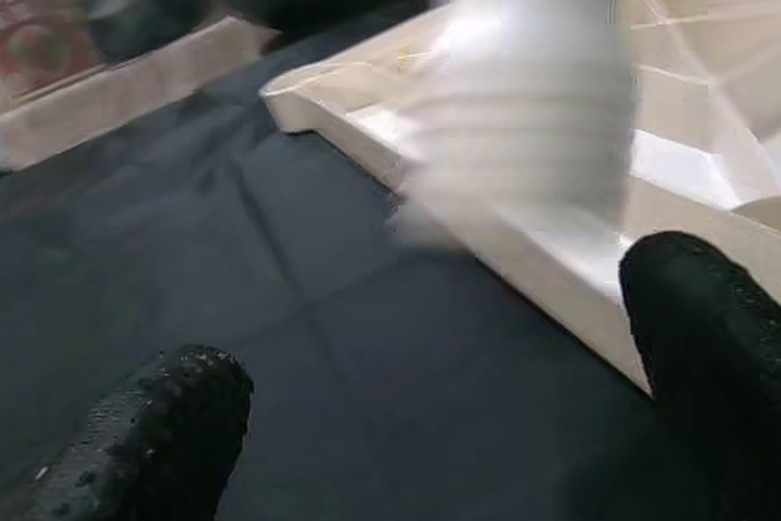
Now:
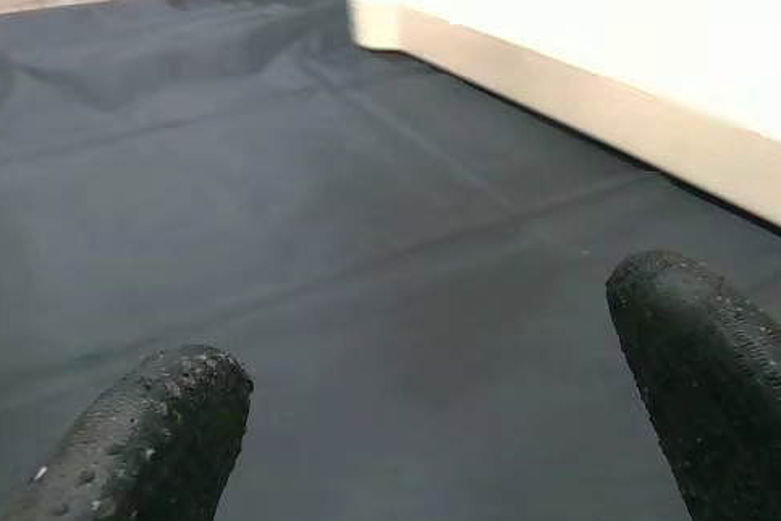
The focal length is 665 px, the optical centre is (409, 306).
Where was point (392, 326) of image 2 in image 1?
hidden
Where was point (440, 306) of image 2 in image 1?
hidden
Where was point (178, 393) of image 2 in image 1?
on the gripper
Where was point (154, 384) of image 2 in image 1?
on the gripper
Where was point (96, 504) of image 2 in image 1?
on the gripper
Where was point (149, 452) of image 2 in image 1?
on the gripper
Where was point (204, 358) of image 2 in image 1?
on the gripper
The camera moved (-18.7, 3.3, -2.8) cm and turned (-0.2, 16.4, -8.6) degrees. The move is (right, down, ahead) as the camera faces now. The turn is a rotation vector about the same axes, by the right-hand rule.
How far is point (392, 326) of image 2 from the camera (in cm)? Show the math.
Match in image 1: hidden, so can't triangulate
Depth: about 26.6 cm
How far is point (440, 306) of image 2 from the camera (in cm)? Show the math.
Match in image 1: hidden, so can't triangulate
Depth: about 27.5 cm
